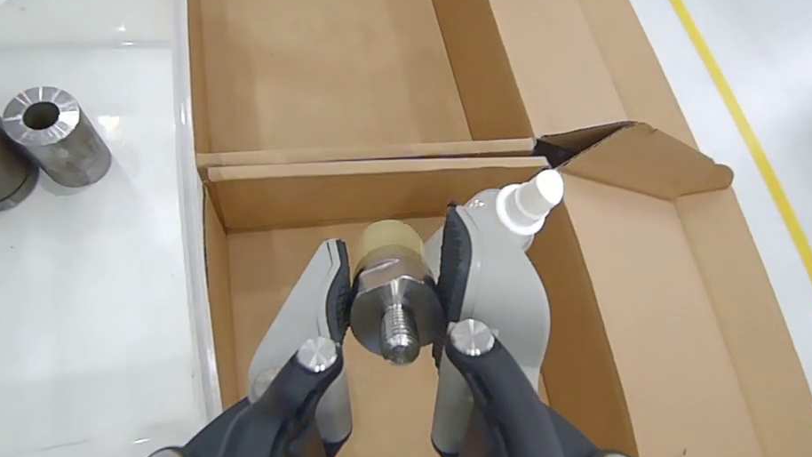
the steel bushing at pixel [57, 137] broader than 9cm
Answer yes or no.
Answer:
No
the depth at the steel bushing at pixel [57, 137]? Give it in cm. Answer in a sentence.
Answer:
From the lens, the steel bushing at pixel [57, 137] is about 22.3cm away.
